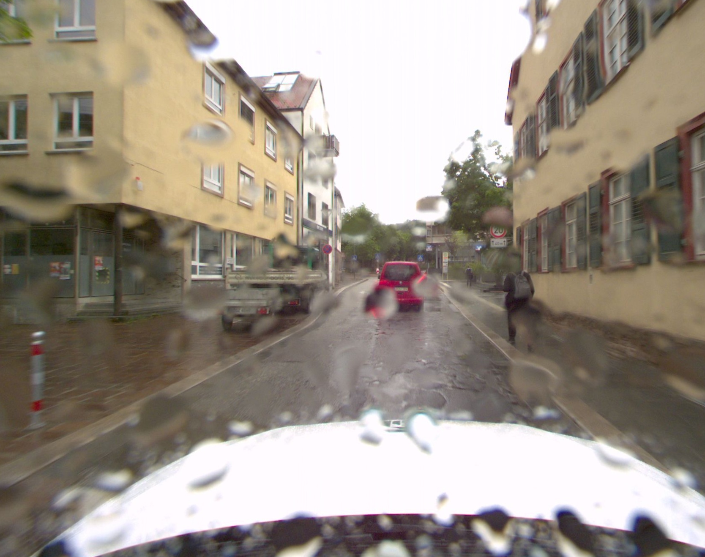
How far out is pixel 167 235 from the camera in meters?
15.6

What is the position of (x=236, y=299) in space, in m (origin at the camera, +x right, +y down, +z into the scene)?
(-2.56, 0.45, 9.63)

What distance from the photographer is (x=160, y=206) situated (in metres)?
14.1

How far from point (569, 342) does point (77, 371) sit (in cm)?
770

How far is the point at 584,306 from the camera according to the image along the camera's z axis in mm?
7665

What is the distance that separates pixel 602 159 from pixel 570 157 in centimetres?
166

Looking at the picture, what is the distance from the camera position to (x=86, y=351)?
4.55m

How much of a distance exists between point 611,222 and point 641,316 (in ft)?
6.28

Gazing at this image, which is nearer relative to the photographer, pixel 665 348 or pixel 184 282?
pixel 665 348

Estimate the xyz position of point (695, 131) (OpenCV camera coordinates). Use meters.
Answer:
(4.15, -1.75, 4.47)

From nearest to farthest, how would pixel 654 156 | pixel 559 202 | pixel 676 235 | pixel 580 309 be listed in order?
pixel 676 235, pixel 654 156, pixel 580 309, pixel 559 202

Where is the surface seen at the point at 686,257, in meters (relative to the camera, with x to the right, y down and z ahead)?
(4.09, -0.25, 4.60)

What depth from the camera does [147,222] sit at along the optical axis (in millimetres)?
15743

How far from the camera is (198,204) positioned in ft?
53.4

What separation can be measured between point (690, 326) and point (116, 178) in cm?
1372

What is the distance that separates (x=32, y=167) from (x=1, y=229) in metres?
2.14

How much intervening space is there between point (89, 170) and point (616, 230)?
13613 mm

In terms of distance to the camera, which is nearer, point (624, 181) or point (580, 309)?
point (624, 181)

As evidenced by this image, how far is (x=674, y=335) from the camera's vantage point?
4713 millimetres

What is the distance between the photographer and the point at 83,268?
13285mm

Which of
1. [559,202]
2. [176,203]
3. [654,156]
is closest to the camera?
[654,156]

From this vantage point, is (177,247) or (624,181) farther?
(177,247)

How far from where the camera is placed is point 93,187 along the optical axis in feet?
41.3
